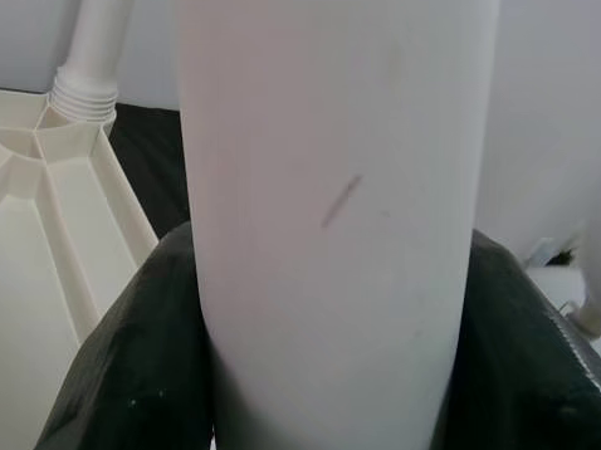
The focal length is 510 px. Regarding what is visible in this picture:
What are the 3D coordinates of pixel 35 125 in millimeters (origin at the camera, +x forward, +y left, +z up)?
(364, 197, 74)

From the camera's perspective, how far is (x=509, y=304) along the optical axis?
0.064 metres

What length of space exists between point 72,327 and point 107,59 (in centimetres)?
23.3

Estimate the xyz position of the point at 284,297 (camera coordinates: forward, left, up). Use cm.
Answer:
(5.7, 0.2, -0.8)

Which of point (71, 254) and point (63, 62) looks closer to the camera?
point (71, 254)

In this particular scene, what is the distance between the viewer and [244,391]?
63mm

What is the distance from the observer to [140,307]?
0.207 feet

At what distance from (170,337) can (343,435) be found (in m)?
0.024

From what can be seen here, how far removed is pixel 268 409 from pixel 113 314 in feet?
0.076

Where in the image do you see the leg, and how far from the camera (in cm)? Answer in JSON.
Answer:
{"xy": [331, 185], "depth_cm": 5.4}

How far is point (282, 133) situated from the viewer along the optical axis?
53mm

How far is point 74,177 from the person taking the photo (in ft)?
1.123

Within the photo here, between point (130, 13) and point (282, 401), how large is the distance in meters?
0.406

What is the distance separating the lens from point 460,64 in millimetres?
56

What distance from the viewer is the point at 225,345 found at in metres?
0.063

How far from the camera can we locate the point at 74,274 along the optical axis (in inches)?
11.35

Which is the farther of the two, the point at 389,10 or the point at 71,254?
the point at 71,254

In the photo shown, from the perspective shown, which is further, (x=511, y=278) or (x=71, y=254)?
(x=71, y=254)
